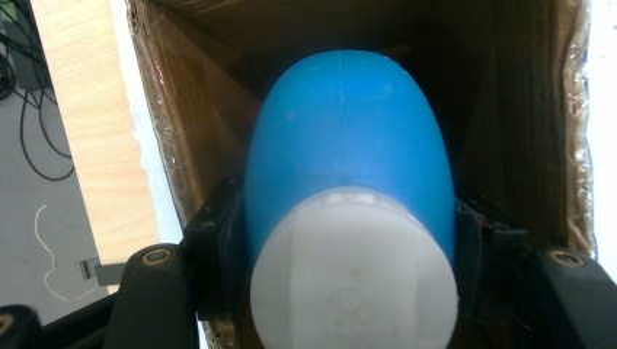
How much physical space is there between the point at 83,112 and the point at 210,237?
0.988 ft

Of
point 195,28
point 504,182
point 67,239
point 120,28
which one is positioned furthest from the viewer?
point 67,239

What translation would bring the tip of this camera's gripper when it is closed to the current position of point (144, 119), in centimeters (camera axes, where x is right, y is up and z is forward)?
(-14.9, 5.4, 15.4)

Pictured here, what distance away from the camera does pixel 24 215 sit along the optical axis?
46.20 inches

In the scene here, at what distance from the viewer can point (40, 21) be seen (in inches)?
11.11

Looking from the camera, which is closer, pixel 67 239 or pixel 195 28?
pixel 195 28

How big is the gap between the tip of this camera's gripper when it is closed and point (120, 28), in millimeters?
254

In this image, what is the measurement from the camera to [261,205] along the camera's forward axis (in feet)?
0.248

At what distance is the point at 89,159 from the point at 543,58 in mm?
348

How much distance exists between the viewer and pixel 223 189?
0.277 ft

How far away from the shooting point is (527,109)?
8.1cm

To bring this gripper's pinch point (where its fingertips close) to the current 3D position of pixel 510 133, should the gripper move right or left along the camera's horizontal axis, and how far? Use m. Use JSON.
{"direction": "right", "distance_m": 0.047}

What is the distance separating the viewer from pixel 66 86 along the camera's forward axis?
0.290m

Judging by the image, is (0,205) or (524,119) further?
(0,205)

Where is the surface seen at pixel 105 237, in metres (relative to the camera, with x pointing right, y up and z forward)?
(-0.203, -0.063, 0.313)

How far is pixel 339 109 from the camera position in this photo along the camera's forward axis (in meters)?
0.072

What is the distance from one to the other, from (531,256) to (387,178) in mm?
32

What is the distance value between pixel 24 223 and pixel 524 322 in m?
1.583

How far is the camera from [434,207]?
7.3cm

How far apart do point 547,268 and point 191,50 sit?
107mm

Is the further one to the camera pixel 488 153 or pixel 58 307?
pixel 58 307

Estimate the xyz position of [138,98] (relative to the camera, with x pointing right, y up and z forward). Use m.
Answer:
(-0.143, 0.065, 0.266)

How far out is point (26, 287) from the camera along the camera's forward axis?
1221 mm

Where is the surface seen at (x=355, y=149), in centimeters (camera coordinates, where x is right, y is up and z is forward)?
(1.0, 0.6, 7.0)

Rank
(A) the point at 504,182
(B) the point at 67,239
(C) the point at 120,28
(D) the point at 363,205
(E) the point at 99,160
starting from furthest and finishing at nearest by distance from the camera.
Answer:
(B) the point at 67,239, (E) the point at 99,160, (C) the point at 120,28, (A) the point at 504,182, (D) the point at 363,205

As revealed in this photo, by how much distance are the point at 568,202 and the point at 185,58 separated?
10.7cm

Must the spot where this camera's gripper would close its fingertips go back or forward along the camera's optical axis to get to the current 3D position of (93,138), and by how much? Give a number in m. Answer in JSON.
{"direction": "forward", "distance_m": 0.181}
